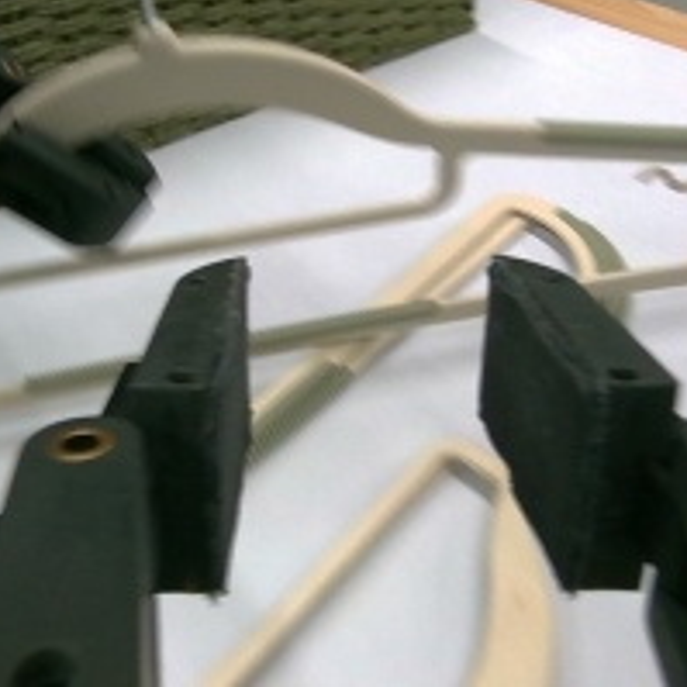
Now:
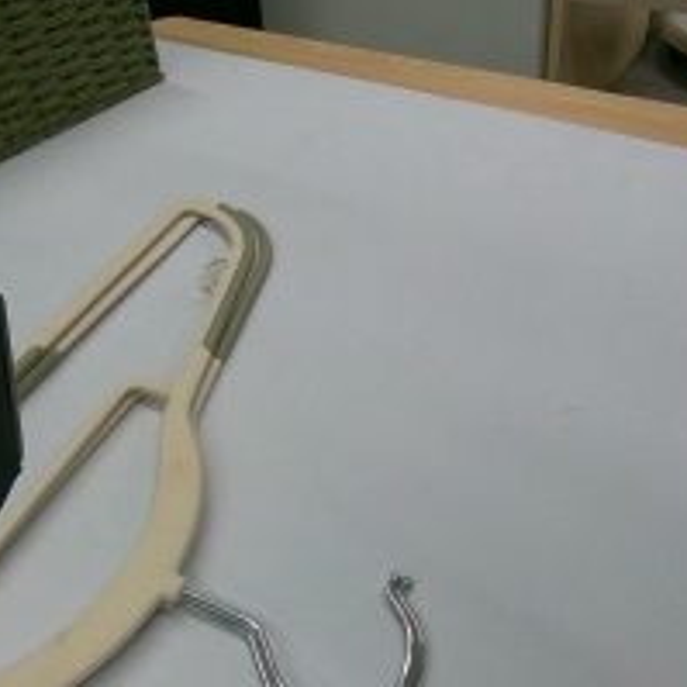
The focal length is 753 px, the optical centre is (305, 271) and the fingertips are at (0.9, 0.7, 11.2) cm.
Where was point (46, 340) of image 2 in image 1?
[340, 354]
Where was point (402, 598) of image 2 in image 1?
out of view
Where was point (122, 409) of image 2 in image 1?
[430, 476]
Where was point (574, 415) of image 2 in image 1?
out of view
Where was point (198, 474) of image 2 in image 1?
[547, 629]
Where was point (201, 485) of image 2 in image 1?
[551, 647]
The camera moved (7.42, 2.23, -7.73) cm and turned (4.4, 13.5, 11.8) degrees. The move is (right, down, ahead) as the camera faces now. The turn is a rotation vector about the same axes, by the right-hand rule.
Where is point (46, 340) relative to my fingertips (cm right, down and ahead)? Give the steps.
In image 1: (340, 354)
Lens distortion: small
Corrected for the turn = (340, 354) rotated by (-4.4, -13.5, -11.8) degrees = (184, 424)
Disparity in x = 184 - 46 = 138 px
Pixels from centre = 184 - 305 = -121 px
Depth = (focal length * move right - pixels from centre * move ahead) / disparity = (753 * 7.42 - (-121) * (-7.73)) / 138 = (5587.26 - 935.33) / 138 = 4651.93 / 138 = 33.7 cm
Right of the camera = (x - centre x) * depth / focal length = (46 - 305) * 33.7 / 753 = -11.6 cm
Down from the camera = (y - centre y) * depth / focal length = (340 - 271) * 33.7 / 753 = 3.1 cm
From the fingertips = (right, down, depth) - fingertips = (-11.6, 3.1, 33.7) - (0.9, 0.7, 11.2) = (-12.5, 2.4, 22.5) cm
Between the fingers? no
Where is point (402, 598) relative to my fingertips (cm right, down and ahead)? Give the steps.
In image 1: out of view, so can't triangulate
Depth by eye ~ 23.3 cm
Right of the camera = (x - centre x) * depth / focal length = (402 - 305) * 23.3 / 753 = 3.0 cm
Down from the camera = (y - centre y) * depth / focal length = (598 - 271) * 23.3 / 753 = 10.1 cm
From the fingertips = (right, down, depth) - fingertips = (3.0, 10.1, 23.3) - (0.9, 0.7, 11.2) = (2.1, 9.4, 12.1) cm
Between the fingers? no
